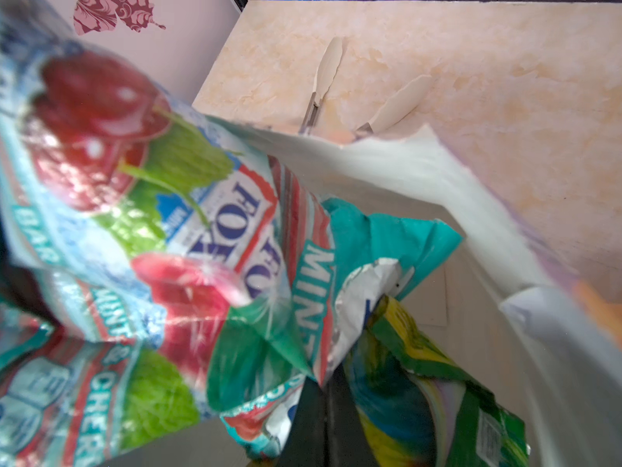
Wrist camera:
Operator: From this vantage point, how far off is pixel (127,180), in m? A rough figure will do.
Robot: 0.05 m.
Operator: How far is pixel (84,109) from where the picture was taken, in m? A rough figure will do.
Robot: 0.05 m.
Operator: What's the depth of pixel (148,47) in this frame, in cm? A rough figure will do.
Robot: 50 cm.
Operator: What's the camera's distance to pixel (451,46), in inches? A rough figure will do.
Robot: 13 in.
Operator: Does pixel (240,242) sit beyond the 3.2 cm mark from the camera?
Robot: Yes.
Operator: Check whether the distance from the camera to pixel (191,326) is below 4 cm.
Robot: No.
